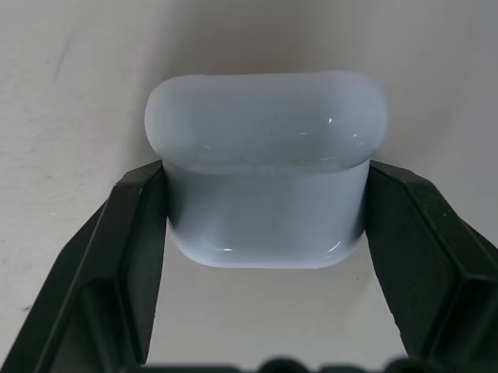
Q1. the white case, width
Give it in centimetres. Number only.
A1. 4.7

